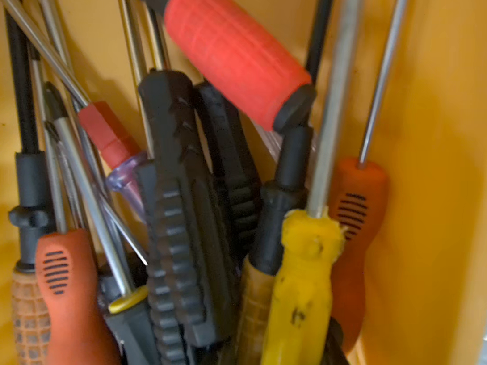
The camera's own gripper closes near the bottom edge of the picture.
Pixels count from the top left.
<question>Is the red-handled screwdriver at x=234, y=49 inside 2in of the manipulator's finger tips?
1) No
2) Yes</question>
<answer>1</answer>
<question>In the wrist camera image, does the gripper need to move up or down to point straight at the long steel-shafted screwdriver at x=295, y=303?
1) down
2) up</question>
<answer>2</answer>
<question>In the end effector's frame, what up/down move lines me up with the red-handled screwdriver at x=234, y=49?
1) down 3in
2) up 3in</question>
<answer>2</answer>
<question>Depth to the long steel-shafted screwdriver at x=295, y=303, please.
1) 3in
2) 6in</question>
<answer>1</answer>
